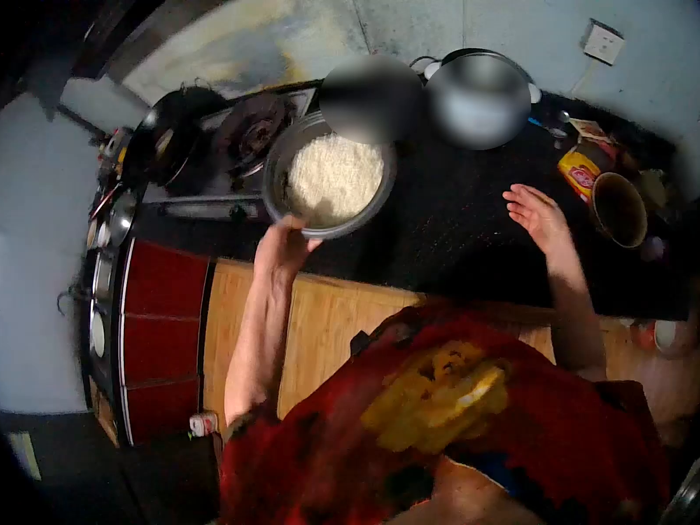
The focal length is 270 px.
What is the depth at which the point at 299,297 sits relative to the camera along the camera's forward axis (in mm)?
1414

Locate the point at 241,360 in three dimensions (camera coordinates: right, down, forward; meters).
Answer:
(-0.141, 0.123, 0.309)

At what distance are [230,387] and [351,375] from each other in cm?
18.0

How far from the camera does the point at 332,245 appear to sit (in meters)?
0.577

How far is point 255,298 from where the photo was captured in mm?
322

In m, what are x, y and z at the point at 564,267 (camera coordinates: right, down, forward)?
(0.312, 0.008, 0.303)

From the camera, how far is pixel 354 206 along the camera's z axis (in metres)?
0.405

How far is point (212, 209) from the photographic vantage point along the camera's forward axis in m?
0.637

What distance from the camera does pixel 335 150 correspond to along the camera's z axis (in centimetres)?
41.5

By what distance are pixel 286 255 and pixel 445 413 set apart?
260mm

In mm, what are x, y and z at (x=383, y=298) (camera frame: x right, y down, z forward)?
(161, 175, 1305)

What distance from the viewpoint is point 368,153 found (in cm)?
40.7

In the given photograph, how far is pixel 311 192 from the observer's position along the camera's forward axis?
0.418 metres

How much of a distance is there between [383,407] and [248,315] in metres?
0.204

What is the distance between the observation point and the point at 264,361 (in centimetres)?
31.6
